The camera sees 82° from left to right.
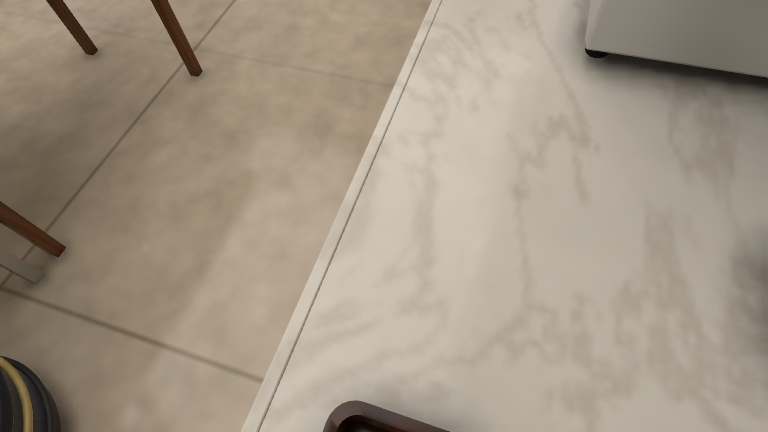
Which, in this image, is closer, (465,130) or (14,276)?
(465,130)

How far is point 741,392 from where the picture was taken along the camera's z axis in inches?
13.35

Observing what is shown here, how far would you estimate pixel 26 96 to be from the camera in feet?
6.15

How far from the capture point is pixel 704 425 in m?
0.33

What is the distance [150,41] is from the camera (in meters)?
2.03

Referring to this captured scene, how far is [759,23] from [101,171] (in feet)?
6.09

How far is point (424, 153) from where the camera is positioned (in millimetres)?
477

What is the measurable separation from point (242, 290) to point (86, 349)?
1.524 feet

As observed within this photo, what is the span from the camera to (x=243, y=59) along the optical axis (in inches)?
75.95

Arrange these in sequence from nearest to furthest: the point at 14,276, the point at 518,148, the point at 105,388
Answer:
the point at 518,148 < the point at 105,388 < the point at 14,276

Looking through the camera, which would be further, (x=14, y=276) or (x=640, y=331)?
(x=14, y=276)

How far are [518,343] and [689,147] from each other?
11.45 inches

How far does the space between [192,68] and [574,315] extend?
189.1 cm

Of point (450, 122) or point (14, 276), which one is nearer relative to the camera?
point (450, 122)

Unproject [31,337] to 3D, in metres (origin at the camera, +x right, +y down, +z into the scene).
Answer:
(-1.047, 0.361, 1.313)

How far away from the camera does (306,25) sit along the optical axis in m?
2.03

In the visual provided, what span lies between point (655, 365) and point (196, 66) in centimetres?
195.4

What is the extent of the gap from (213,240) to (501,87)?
46.83 inches

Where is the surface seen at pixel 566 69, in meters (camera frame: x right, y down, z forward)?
(0.221, -0.177, 0.534)

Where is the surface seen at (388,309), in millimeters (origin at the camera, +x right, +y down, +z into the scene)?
(4, 82, 388)

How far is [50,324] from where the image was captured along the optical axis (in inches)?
52.41

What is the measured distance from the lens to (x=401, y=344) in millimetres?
371

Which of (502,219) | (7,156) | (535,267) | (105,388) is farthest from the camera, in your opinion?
(7,156)
